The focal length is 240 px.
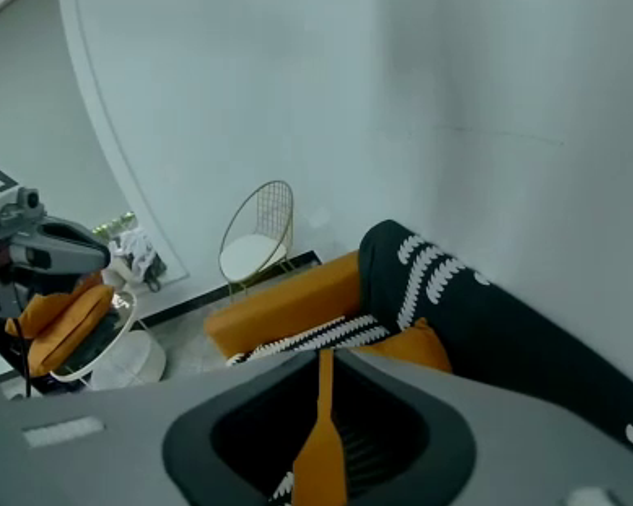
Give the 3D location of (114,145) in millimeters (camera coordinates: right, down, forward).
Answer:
(-1242, -629, 1186)

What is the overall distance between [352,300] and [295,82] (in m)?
0.95

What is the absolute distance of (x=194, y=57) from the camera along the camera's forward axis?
3.482 ft

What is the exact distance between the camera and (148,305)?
5.985 ft

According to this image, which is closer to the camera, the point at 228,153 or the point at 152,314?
the point at 228,153

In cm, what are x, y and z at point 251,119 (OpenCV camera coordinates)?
(-39.2, -78.1, 130.9)

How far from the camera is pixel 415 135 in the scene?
0.46 m

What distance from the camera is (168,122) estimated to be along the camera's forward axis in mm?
1208

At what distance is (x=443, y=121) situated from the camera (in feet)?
1.22

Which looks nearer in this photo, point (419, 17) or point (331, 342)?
point (419, 17)

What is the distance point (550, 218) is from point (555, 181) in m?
0.06

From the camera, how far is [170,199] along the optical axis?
1.44 m

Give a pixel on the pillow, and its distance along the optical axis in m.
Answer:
(419, 348), 0.498 m

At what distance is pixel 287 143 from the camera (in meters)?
1.41

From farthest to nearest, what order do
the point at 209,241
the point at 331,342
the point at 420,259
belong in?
the point at 209,241 > the point at 331,342 > the point at 420,259

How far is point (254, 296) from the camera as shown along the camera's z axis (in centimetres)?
82.5

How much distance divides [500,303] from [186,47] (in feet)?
5.75

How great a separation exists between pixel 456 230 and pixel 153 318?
2.29 metres
